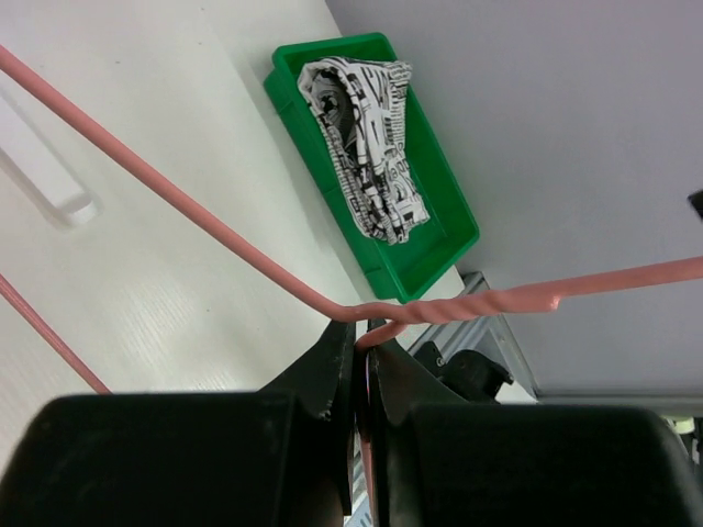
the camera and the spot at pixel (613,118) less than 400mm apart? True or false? false
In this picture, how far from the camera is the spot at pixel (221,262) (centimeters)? about 48.1cm
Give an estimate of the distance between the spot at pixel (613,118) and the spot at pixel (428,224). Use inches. about 12.1in
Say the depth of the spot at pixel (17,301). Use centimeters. about 35.3cm
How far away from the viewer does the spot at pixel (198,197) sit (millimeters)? about 480mm
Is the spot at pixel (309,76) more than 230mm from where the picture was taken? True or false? true
